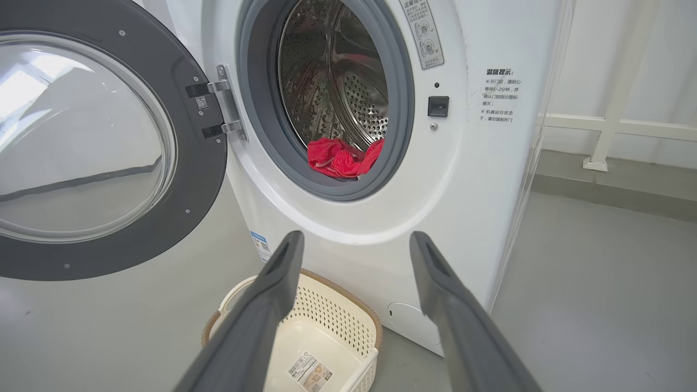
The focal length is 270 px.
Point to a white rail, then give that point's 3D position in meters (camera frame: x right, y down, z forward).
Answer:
(615,124), at (0.938, -0.336, 0.897)

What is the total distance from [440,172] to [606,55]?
1.036 m

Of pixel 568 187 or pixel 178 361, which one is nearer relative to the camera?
pixel 178 361

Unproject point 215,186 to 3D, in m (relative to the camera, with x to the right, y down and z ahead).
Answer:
(-0.282, -0.070, 0.564)

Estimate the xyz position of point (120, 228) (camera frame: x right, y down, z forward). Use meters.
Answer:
(-0.413, 0.017, 0.475)

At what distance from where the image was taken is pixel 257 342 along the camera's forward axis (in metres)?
0.067

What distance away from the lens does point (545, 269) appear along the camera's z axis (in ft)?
2.329

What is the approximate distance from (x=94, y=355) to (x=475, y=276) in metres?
0.898

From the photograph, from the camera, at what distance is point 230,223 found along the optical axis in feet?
3.632

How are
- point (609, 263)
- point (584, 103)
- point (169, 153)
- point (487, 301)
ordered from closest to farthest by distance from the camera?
point (487, 301), point (169, 153), point (609, 263), point (584, 103)

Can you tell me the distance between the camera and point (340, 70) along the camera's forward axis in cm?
72.1

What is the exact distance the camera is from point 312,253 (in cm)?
60.9

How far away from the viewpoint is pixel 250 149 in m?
0.588

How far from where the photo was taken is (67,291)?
2.811 ft

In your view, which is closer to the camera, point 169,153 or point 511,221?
point 511,221

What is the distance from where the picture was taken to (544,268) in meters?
0.713

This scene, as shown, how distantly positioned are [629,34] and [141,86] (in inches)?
52.97

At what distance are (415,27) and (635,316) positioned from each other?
30.01 inches
